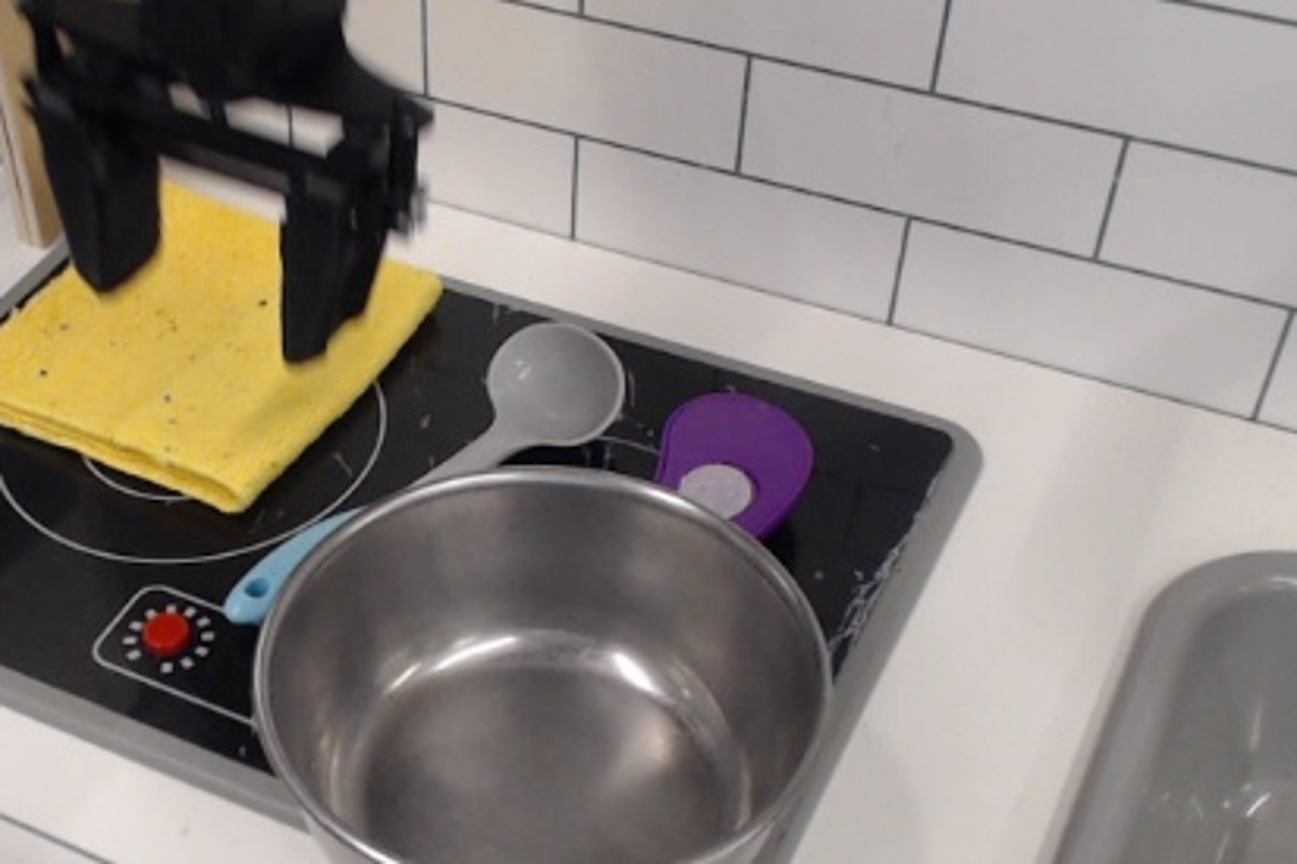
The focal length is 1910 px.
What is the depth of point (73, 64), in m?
0.432
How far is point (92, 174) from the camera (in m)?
0.439
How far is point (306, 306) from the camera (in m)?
0.428
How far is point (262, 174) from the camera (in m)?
0.424
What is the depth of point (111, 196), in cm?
45.0
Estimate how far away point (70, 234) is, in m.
0.450
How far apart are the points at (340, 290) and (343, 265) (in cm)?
0.7
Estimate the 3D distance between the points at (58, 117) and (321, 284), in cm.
7.2
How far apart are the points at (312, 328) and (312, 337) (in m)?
0.003
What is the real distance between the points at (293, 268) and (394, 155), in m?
0.035
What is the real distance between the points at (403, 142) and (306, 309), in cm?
4.6
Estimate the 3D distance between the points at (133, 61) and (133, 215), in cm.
5.3
